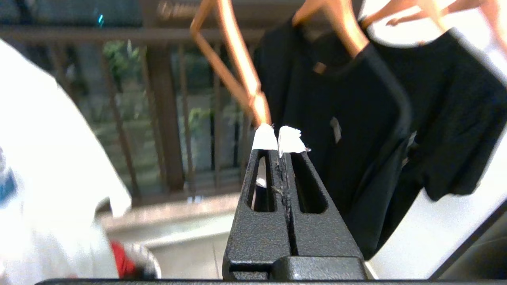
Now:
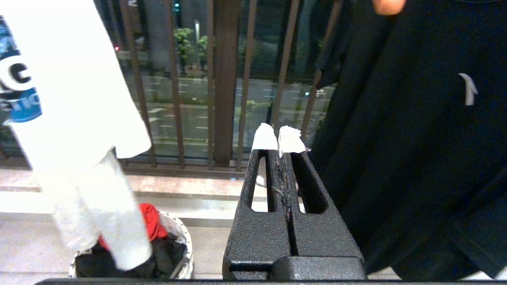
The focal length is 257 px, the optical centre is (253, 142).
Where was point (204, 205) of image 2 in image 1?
[166, 230]
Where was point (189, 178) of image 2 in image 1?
[146, 205]
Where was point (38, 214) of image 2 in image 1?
out of view
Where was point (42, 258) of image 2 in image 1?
out of view
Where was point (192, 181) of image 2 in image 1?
[150, 208]
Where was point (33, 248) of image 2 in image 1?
out of view
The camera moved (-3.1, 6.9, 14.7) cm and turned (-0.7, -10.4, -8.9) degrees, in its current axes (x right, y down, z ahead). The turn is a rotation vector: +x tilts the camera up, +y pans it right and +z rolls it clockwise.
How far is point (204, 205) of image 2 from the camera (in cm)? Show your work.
Match in image 1: (166, 230)
Lens distortion: small
With the camera's turn undone = (166, 230) rotated by (0.7, 10.4, 8.9) degrees = (204, 212)
Shift in y = 212 − 205 = 7 px, too small to triangulate
Depth ≈ 120.1 cm
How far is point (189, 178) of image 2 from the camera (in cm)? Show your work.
Match in image 1: (146, 205)
Lens distortion: small
With the camera's turn undone = (146, 205) rotated by (0.7, 10.4, 8.9) degrees = (190, 185)
Shift in y = 185 − 178 = 7 px, too small to triangulate
Depth ≈ 114.3 cm
